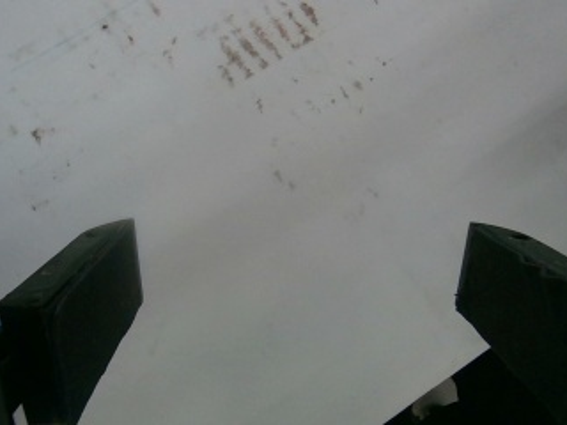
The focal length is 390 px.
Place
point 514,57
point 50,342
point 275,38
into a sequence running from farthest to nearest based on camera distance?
point 514,57
point 275,38
point 50,342

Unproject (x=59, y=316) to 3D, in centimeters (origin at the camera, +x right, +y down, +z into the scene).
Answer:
(-3.7, 1.7, 6.1)

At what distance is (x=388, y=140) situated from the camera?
0.806ft

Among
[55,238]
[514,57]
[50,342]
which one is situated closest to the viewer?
[50,342]

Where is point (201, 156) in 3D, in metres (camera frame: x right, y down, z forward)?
(-0.050, -0.033, 0.228)

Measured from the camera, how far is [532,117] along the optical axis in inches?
10.23

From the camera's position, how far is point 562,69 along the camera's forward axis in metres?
0.264

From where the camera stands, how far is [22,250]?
212 millimetres

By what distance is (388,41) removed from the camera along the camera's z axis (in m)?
0.248

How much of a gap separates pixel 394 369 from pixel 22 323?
228 millimetres

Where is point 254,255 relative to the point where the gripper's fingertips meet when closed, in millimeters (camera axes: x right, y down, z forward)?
(-20, 18, 117)

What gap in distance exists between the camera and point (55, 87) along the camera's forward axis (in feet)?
0.714

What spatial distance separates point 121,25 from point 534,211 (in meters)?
0.284

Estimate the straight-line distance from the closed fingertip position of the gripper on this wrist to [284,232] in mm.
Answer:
121

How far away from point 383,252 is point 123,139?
0.565 feet

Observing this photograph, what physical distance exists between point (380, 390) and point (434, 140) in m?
0.160

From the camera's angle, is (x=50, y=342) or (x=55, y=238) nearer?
(x=50, y=342)

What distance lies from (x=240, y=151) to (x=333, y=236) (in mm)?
77

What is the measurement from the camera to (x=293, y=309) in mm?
234

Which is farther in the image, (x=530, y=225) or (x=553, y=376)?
(x=530, y=225)

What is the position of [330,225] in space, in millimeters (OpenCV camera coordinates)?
(28, 8, 239)

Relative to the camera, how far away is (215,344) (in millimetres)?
226

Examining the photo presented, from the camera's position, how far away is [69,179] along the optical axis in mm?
217

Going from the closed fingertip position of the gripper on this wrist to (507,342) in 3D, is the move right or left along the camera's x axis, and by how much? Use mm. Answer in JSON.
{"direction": "right", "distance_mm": 44}

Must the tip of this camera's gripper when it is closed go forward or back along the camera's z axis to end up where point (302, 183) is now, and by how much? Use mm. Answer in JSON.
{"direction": "forward", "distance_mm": 123}

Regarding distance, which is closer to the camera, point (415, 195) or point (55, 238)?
point (55, 238)

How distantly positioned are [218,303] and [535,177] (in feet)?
0.716
